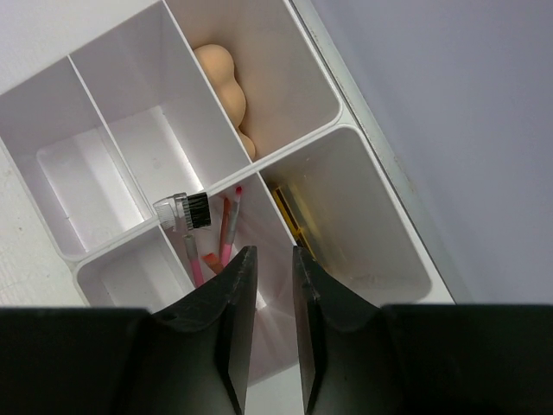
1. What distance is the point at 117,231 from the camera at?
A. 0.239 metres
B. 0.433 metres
A
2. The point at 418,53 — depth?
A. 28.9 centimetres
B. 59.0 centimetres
A
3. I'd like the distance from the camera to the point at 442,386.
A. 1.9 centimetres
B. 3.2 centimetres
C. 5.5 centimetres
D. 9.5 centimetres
B
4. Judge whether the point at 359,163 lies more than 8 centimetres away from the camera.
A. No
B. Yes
B
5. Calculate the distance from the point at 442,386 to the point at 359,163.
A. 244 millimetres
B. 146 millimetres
B
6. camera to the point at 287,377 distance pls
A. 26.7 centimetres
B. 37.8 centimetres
A
